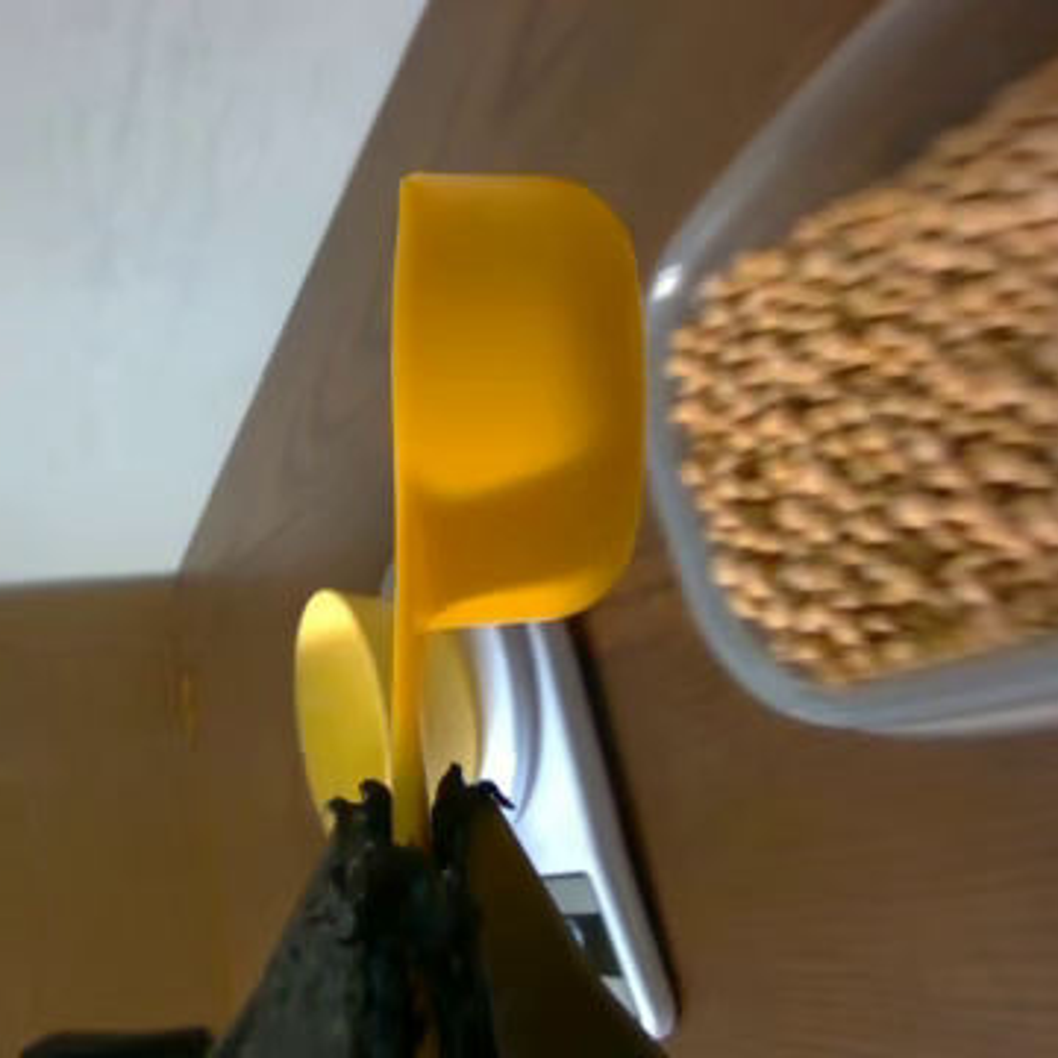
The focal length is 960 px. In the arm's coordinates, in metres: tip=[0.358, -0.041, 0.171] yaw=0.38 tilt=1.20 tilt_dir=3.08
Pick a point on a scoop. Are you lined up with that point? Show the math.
Scoop: at (512, 260)
Where the gripper would land if lowered vertically: right of the picture
Gap right in the picture: about -0.007 m
Gap up in the picture: about 0.064 m
Picture right, in the arm's axes = (cos(yaw), sin(yaw)) = (cos(0.38), sin(0.38)) = (0.929, 0.371)
Picture up, in the arm's axes = (-sin(yaw), cos(yaw)) = (-0.371, 0.929)
Move = gap right * picture right + gap up * picture up = -0.007 * (0.929, 0.371) + 0.064 * (-0.371, 0.929) = (-0.030, 0.057) m
Goal = tip + move = (0.358, -0.041) + (-0.030, 0.057) = (0.328, 0.016) m
Distance to move = sqrt((-0.030)^2 + 0.057^2) = 0.064 m
Lined up (within 0.02 m)? 0.064 >= 0.02, so no
